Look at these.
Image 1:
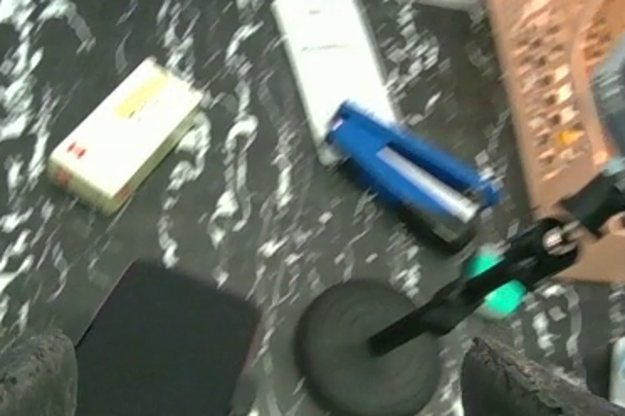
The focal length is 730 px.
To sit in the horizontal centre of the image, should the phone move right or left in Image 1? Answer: right
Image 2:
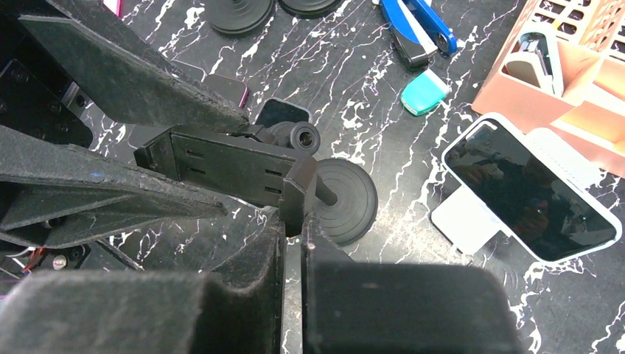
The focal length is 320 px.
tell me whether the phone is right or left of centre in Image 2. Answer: right
